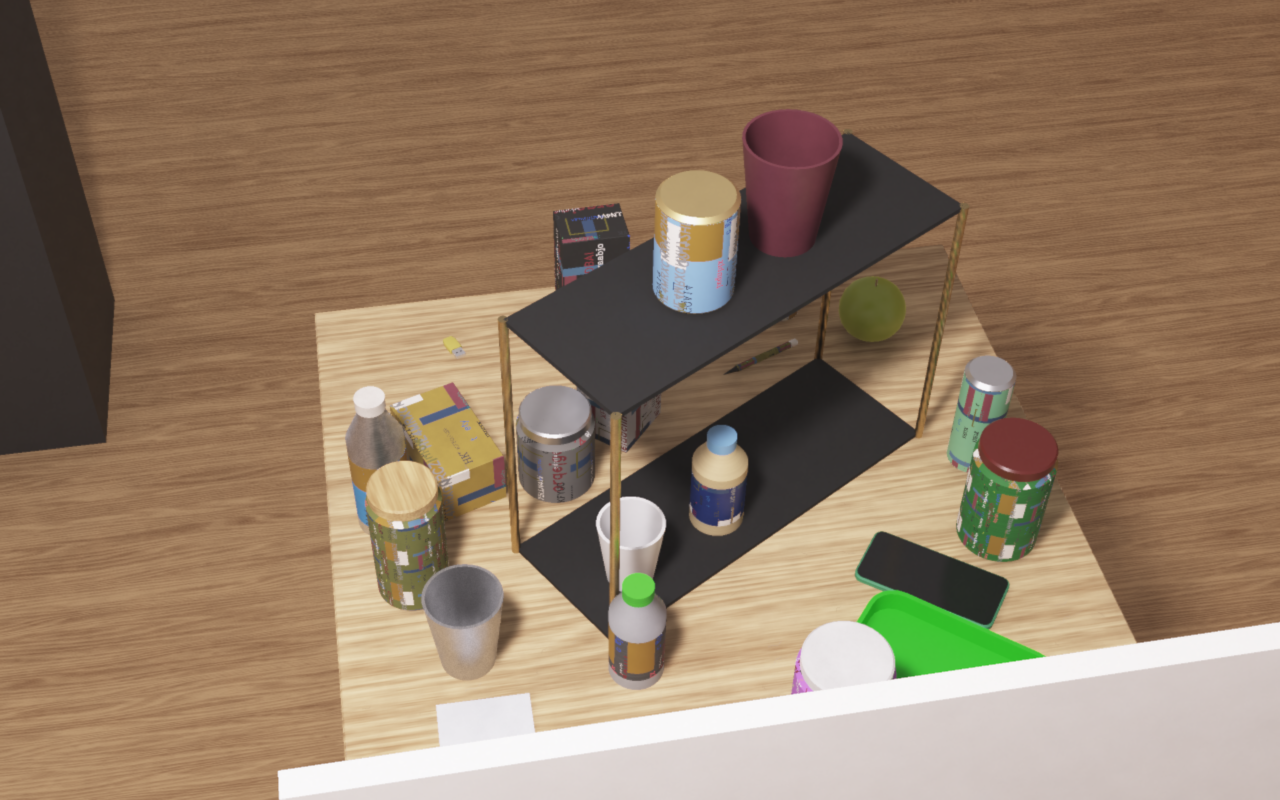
In real life, the phone is about 0.15 m long.
Measured across, the jar @ x=1007, y=489 comes to 0.08 m.
Physically, the jar @ x=1007, y=489 is about 0.15 m in length.
The cup @ x=634, y=533 and the phone @ x=932, y=578 are 0.31 m apart.
The z-distance from the camera to the jar @ x=1007, y=489 is 1.59 m.
